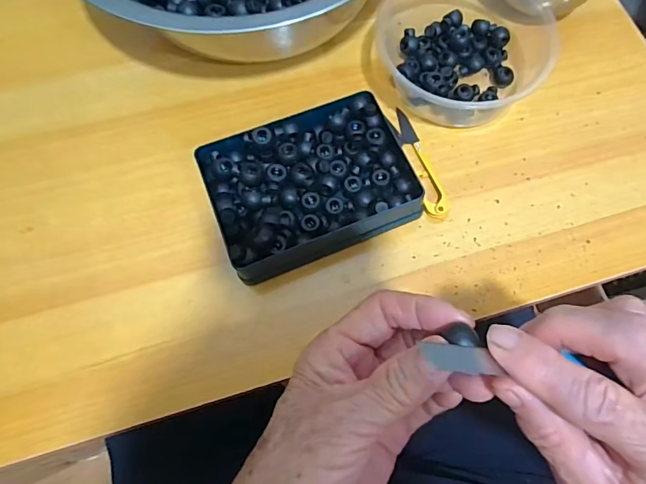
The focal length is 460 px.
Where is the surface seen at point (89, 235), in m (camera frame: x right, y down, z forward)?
(-0.173, -0.005, 0.378)

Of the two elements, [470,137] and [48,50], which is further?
[48,50]

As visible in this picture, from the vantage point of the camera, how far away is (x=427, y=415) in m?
0.244

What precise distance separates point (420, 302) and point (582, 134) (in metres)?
0.264

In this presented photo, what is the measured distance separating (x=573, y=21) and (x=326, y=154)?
0.898 feet

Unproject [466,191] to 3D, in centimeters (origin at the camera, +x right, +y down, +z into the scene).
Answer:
(11.7, -4.1, 36.0)

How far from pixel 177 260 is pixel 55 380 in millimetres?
108

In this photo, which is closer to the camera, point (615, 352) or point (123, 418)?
point (615, 352)

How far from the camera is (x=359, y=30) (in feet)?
1.387

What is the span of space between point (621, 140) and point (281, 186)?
0.289 metres

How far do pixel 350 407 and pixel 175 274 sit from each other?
0.211m

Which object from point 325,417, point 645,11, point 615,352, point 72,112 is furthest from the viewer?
point 645,11

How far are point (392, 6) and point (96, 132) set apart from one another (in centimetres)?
28.5

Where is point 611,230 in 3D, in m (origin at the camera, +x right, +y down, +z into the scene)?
(0.227, -0.009, 0.335)

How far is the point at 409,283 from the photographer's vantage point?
0.337 metres

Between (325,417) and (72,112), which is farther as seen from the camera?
(72,112)

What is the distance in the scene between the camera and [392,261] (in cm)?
34.5

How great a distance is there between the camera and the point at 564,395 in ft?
0.542

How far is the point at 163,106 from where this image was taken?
41.6 centimetres

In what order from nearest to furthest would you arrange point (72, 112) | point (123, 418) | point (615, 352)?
point (615, 352), point (123, 418), point (72, 112)

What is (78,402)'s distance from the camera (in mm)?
331

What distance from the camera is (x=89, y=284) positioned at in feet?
1.196

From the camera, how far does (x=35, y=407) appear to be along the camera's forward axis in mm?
333
